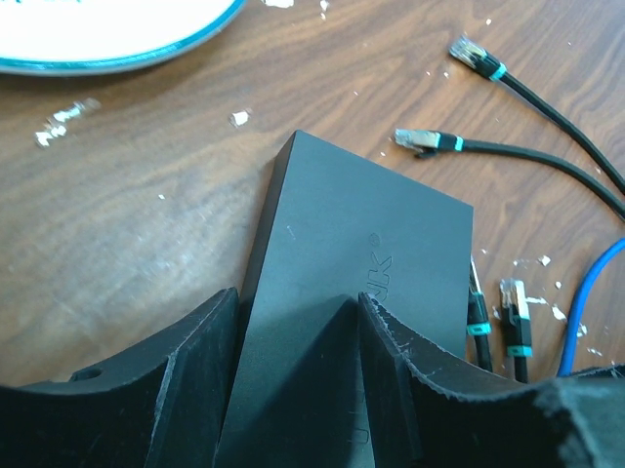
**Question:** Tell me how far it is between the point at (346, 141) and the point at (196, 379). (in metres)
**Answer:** 0.146 meters

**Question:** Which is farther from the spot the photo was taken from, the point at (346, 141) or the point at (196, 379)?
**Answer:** The point at (346, 141)

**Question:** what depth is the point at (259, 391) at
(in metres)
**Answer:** 0.127 meters

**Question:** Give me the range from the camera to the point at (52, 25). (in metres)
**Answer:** 0.140 meters

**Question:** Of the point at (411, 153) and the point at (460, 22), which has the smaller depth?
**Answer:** The point at (411, 153)

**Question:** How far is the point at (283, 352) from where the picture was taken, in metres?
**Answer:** 0.133 meters

